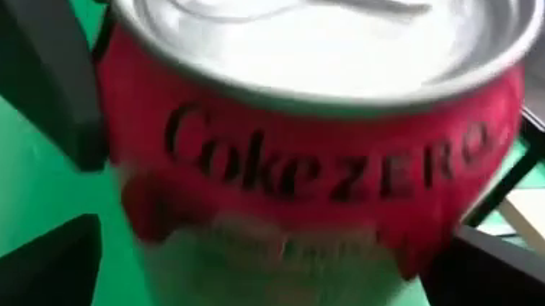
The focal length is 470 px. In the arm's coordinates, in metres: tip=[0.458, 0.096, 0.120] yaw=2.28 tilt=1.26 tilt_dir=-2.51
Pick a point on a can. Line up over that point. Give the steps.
Can: at (309, 70)
Spot straight below the gripper: (267, 239)
Error right in the picture ≈ -0.016 m (measured parallel to the ground, though from here the point appears right of the landing spot)
Error up in the picture ≈ -0.029 m (measured parallel to the ground, though from here the point appears above the landing spot)
Picture right, in the arm's axes = (cos(yaw), sin(yaw)) = (cos(2.28), sin(2.28)) = (-0.651, 0.759)
Picture up, in the arm's axes = (-sin(yaw), cos(yaw)) = (-0.759, -0.651)
Move = error right · picture right + error up · picture up = -0.016 · (-0.651, 0.759) + (-0.029) · (-0.759, -0.651) = (0.032, 0.007) m
Target = tip + move = (0.458, 0.096) + (0.032, 0.007) = (0.490, 0.103) m
Length of the move = √(0.032² + 0.007²) = 0.033 m
Lined up before the move (within 0.02 m)? 0.033 ≥ 0.02, so no
